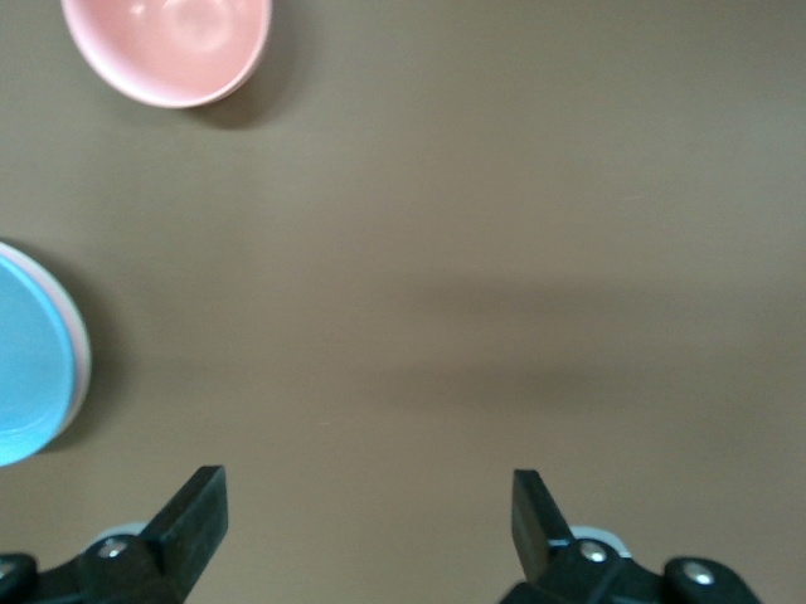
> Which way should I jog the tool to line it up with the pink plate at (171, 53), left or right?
left
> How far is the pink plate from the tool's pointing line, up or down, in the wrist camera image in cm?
22.9 up
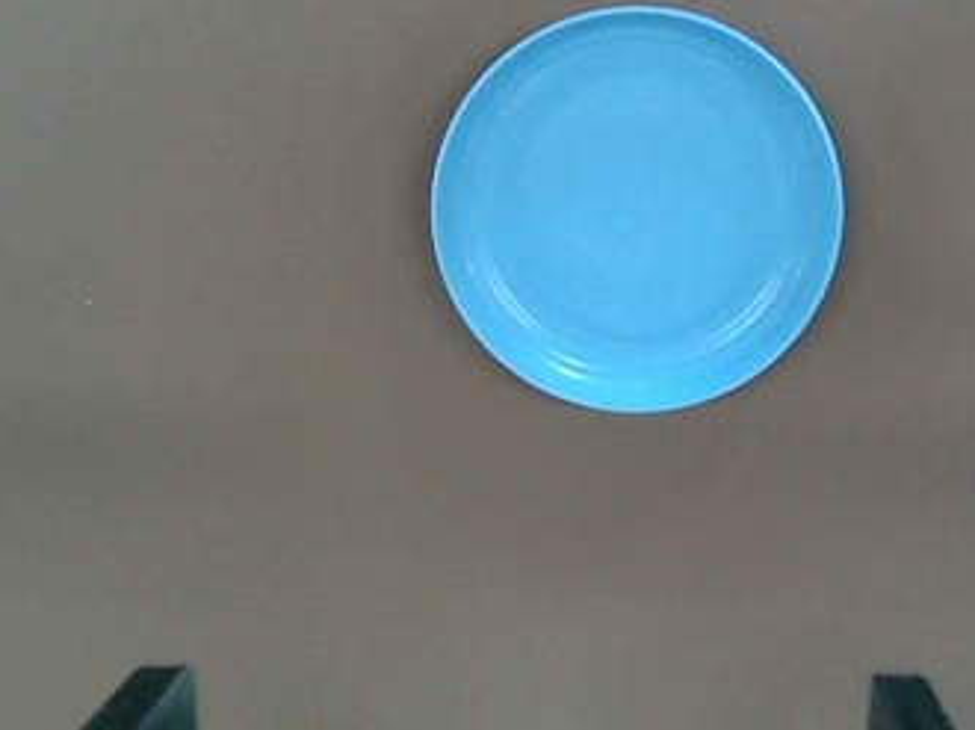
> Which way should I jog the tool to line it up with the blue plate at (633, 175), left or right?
right
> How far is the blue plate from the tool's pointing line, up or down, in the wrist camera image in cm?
6.7 up
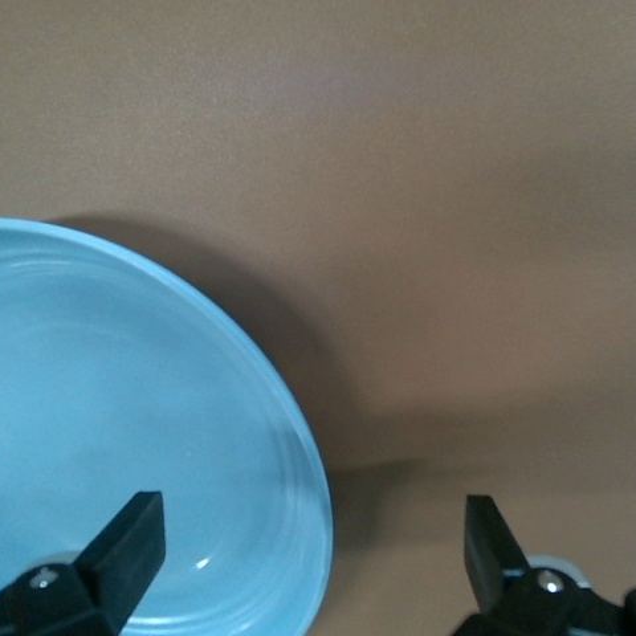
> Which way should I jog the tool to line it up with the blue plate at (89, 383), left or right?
left
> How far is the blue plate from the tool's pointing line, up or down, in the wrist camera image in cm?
3.4 up
